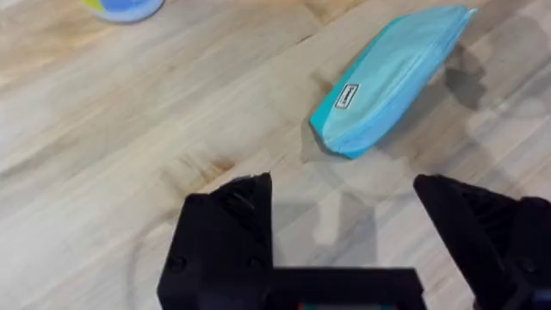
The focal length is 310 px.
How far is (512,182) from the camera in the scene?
407 mm

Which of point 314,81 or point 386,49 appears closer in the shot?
point 386,49

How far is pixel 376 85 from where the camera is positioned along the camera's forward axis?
1.011 feet

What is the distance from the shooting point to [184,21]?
0.403m

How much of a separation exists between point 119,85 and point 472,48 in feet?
1.569

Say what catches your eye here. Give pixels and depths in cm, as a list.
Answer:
- small label (346,97): 33.0 cm

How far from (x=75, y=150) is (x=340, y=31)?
36.2cm

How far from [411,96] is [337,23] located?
16.9 centimetres

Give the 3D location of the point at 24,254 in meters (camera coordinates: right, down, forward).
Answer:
(-0.255, 0.099, 0.321)

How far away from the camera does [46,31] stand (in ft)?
1.242

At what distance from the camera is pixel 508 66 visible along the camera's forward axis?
0.447m

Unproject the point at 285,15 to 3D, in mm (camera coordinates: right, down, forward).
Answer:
(17, -193, 423)

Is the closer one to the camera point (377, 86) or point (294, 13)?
point (377, 86)

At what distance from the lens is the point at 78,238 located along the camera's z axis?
330 mm

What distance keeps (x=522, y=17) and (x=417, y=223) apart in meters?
0.364

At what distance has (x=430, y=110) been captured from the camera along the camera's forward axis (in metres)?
0.416

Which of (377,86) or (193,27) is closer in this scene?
(377,86)

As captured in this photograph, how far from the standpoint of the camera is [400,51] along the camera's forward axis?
1.051 feet
